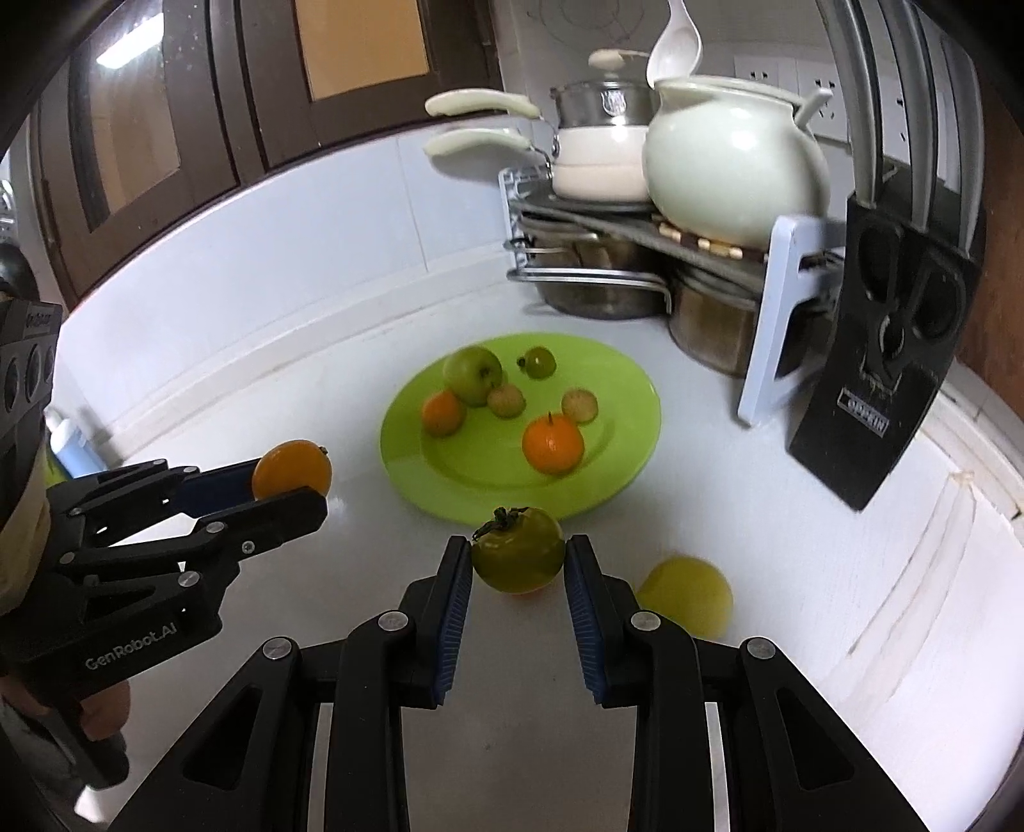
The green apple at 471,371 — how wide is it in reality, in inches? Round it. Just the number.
2
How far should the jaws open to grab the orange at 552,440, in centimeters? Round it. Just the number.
4
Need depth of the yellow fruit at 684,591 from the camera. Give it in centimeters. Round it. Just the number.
16
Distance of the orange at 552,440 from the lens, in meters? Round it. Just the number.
0.25
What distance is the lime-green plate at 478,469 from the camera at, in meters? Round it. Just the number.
0.29
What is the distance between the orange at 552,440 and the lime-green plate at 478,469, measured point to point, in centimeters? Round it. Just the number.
6
